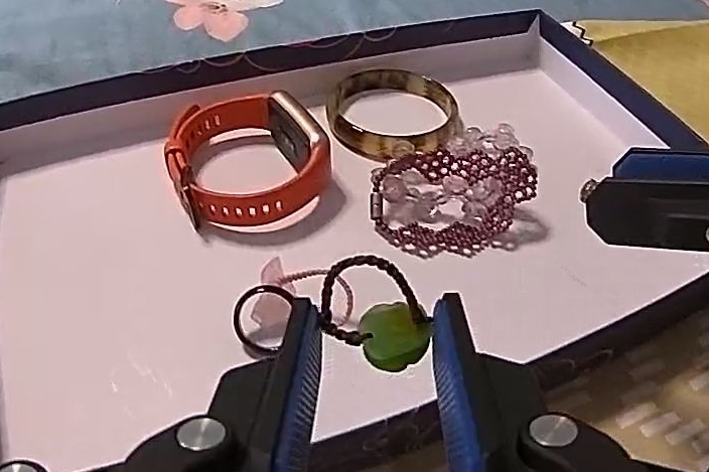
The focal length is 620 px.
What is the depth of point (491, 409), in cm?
8.6
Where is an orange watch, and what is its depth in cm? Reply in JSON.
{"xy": [302, 142], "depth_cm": 24.4}
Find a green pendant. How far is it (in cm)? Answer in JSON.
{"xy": [397, 337], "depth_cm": 12.4}
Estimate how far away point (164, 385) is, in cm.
17.9
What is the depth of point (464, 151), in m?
0.25
